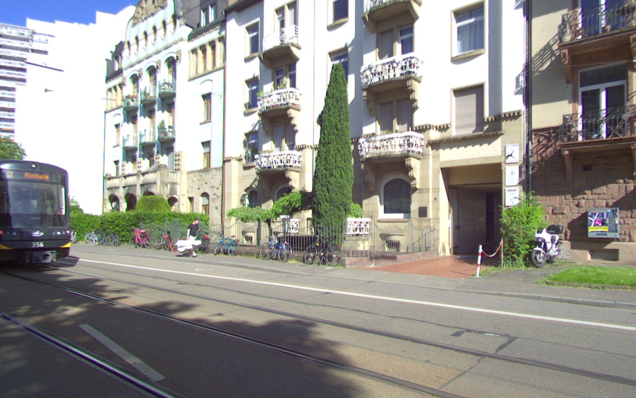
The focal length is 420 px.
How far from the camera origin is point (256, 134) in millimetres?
27916

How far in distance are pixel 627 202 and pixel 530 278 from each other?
6.01 metres

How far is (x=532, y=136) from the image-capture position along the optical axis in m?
16.2

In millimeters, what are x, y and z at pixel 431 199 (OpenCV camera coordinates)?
(5104, 0, 18629)

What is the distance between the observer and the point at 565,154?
14732mm

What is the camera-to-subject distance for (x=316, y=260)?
1532 centimetres

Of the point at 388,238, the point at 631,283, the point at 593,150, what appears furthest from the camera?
the point at 388,238

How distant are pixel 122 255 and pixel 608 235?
20429mm

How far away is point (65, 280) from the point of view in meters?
11.4

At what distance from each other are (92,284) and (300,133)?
51.0ft

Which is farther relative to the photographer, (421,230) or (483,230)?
(483,230)

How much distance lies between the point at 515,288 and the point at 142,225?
21.2 metres

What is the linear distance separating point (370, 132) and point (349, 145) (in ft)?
16.5

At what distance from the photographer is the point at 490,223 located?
23.8 m

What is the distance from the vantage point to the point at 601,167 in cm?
1454

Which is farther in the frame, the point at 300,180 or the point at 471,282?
the point at 300,180

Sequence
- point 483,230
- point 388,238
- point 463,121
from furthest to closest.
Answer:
point 483,230, point 388,238, point 463,121

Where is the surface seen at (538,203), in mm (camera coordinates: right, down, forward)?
(8002, 157, 14769)

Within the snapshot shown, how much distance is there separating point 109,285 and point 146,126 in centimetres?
2926

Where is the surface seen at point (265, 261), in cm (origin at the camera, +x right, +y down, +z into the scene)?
(-205, 240, 1675)

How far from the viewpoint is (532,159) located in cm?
1609

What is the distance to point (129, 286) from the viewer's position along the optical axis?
1015 cm

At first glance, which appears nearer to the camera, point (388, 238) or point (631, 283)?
point (631, 283)
